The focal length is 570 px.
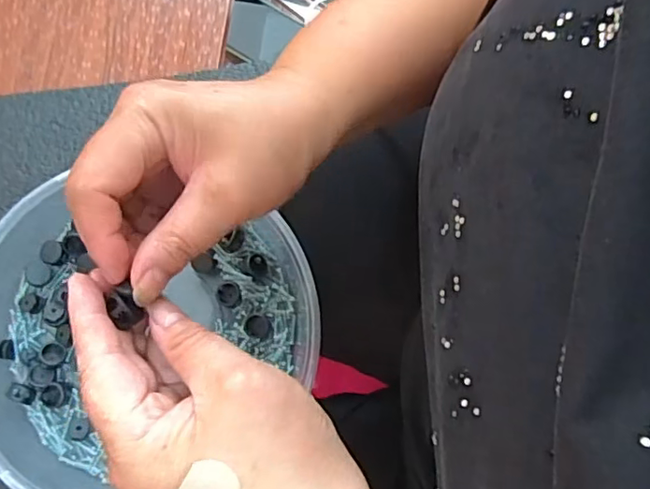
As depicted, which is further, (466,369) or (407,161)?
(407,161)

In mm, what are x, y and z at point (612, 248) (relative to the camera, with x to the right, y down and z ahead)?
(66, 1, 135)

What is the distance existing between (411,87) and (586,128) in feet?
0.424

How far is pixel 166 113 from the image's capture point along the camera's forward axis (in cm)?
22.1

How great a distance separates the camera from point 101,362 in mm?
207

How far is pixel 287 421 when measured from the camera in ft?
0.660

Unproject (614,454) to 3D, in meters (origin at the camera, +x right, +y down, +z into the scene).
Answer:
(0.062, 0.045, 0.125)

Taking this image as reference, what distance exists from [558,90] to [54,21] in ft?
1.421

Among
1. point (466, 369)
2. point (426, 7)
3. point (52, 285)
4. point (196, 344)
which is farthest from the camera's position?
point (52, 285)

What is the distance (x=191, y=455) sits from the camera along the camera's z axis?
0.192m

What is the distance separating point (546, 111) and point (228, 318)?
0.868 ft

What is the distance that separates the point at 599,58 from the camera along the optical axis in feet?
0.531

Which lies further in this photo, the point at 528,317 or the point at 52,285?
the point at 52,285

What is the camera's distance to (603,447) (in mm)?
126

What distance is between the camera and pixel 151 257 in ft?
0.744

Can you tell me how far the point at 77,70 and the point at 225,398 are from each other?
356mm

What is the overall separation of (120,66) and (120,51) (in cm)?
1.3

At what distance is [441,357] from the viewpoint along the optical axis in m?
0.187

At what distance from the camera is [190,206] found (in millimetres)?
227

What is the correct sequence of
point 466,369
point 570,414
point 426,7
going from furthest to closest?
1. point 426,7
2. point 466,369
3. point 570,414

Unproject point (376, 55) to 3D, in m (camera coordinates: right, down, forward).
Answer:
(0.023, -0.085, 0.259)

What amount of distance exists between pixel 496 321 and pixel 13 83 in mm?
443
